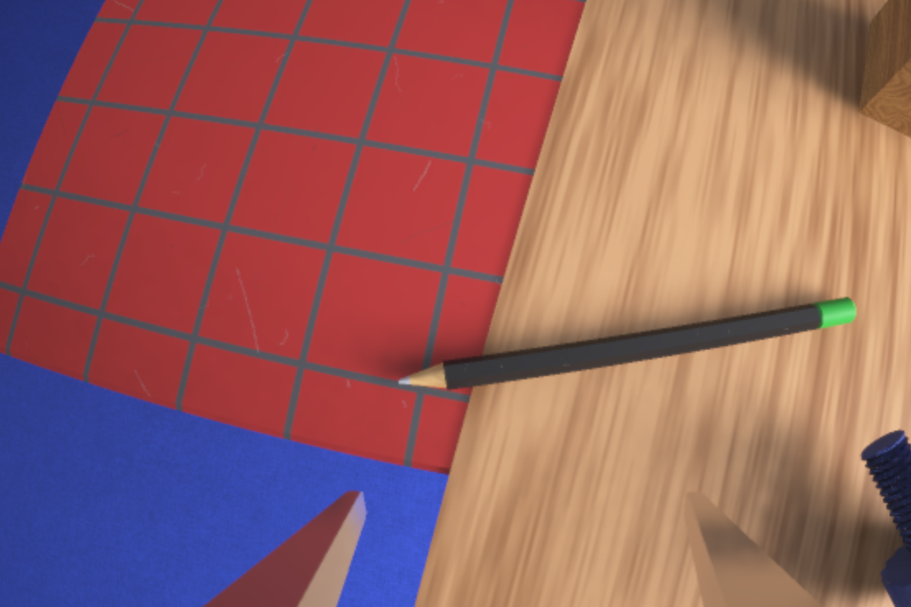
1. The pencil at (633, 347), the point at (406, 187): which is nearer to the fingertips?
the pencil at (633, 347)
2. Given the gripper's current pointing direction, how far ahead of the fingertips is the point at (575, 409)?
48mm
3. Move the jaws to point at the point at (575, 409): how far each way?
13mm right, 1mm up
